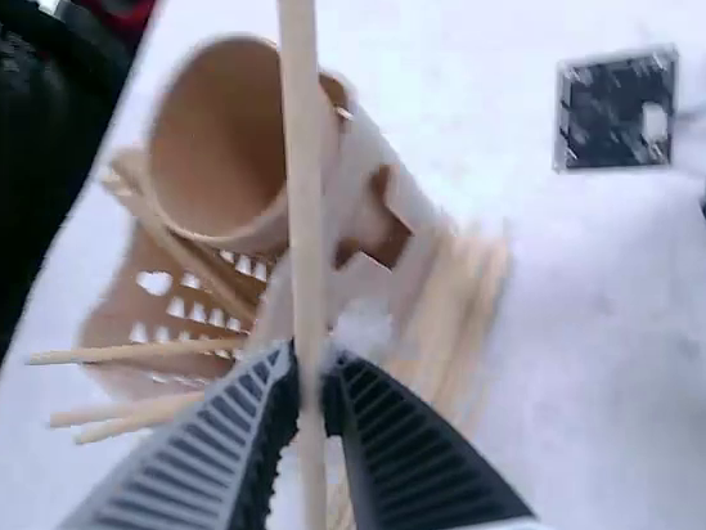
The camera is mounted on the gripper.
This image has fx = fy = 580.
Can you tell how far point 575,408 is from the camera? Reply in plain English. Measured from the camera, point 575,408 is 0.299 m away.
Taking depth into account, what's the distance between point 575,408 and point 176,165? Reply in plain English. Point 575,408 and point 176,165 sit about 0.225 m from each other.
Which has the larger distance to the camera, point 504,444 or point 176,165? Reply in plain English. Of point 504,444 and point 176,165, the camera is farther from point 504,444.
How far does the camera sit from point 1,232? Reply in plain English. The camera sees point 1,232 at a depth of 0.685 m.
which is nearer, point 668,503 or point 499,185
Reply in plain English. Out of point 668,503 and point 499,185, closest to the camera is point 668,503.
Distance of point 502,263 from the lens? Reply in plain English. The distance from the camera to point 502,263 is 0.325 m.
